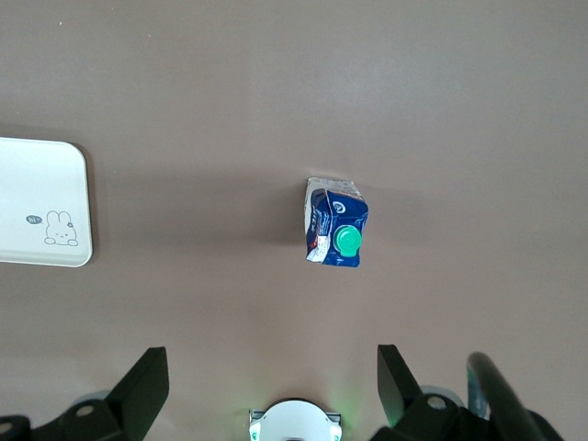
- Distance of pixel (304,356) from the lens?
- Approximately 68.5 cm
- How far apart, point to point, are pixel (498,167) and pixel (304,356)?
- Approximately 48.2 cm
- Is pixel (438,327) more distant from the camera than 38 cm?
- Yep
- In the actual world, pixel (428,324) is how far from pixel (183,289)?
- Approximately 46.0 cm
